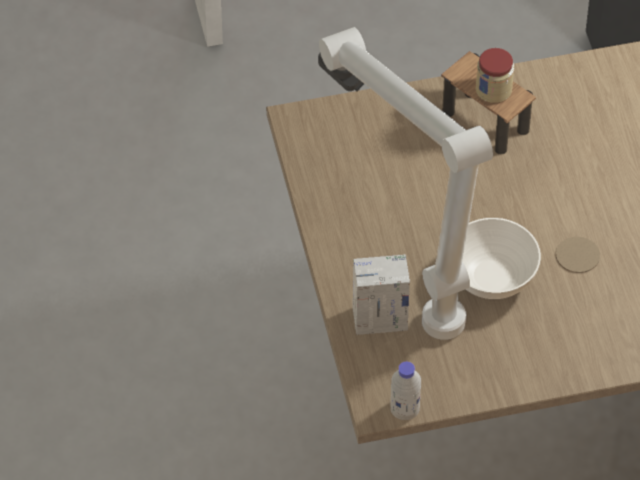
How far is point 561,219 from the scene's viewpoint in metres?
5.60

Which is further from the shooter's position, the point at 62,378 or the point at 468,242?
the point at 62,378

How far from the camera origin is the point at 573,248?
5551 millimetres

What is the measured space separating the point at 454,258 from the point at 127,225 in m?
1.44

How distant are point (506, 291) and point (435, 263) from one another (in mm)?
193

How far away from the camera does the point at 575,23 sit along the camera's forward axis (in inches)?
269.49

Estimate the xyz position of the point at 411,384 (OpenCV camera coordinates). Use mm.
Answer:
(172, 272, 5231)

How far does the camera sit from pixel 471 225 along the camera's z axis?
5507mm

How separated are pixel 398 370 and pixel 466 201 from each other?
1.281ft

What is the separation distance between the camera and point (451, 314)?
17.674ft

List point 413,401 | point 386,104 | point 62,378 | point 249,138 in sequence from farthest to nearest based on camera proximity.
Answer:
1. point 249,138
2. point 62,378
3. point 386,104
4. point 413,401

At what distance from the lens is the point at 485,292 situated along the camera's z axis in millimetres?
5406

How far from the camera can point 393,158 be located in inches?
224.15

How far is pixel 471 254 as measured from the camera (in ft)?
18.14

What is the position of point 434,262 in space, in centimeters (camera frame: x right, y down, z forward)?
(22.8, 4.5, 553.5)

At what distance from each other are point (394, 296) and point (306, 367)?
92.6 cm
